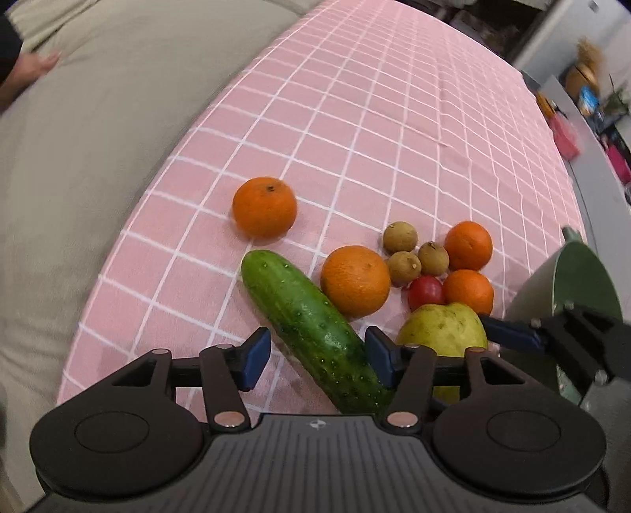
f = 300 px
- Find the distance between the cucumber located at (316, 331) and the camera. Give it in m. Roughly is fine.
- approx. 0.15 meters
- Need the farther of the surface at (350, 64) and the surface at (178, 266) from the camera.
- the surface at (350, 64)
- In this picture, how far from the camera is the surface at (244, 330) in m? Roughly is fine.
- approx. 0.18 meters
